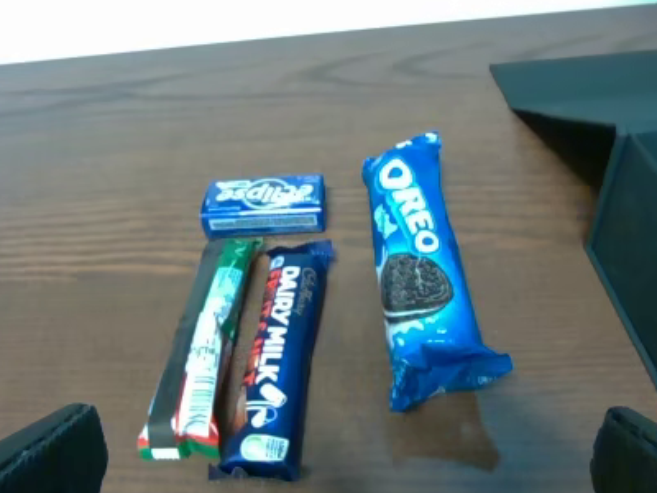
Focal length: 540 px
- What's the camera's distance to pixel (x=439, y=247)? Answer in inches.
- It's 10.4 inches away.
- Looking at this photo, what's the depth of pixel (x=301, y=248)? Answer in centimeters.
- It's about 31.2 centimeters away.
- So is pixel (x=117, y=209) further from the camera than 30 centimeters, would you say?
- Yes.
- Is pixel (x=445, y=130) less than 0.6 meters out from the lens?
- Yes.
